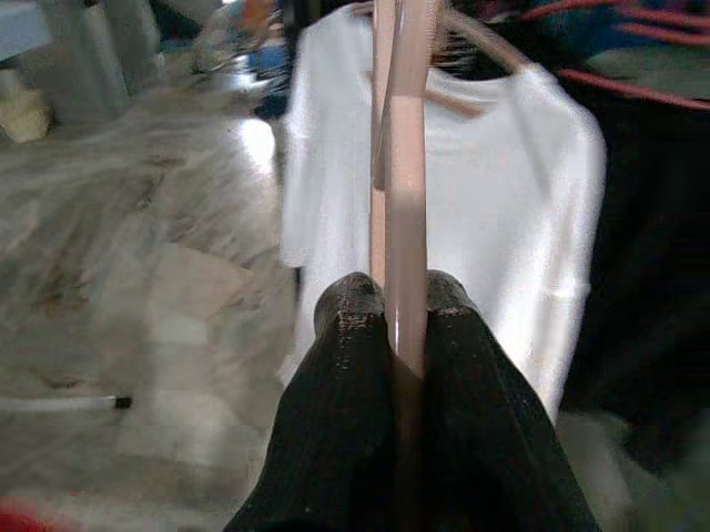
Measure how far the point at 533,188 and the point at 148,397 are from each other. (Unit: centimeters) 87.4
At what distance from the camera does the point at 199,343 appear, in centimeters? 102.4
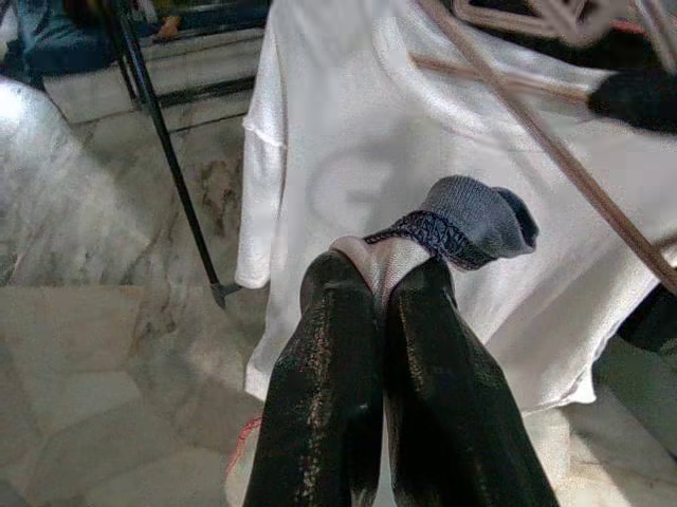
Measure how far the point at 398,454 and the point at 30,23 are from each other. (Unit: centimeters) 152.4
At what distance from the camera does the point at 316,119 appear, in centimeters? 40.1
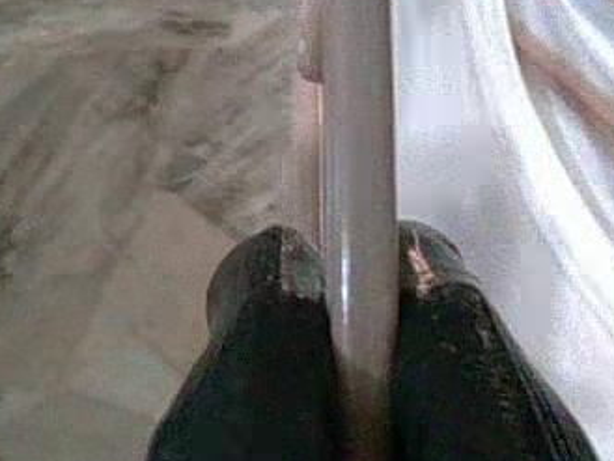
Measure how far the point at 613,243 and the point at 448,41 are from each other. (Unit: centimeters) 9.0
At what distance from the camera does the point at 17,321 appear, in centimeters? 103.4
